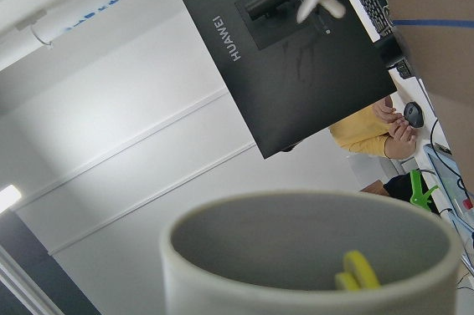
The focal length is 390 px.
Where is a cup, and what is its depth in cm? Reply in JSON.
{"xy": [252, 262], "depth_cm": 14.7}
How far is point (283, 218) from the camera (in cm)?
15.0
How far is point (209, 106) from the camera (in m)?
2.688
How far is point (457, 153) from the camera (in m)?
0.769
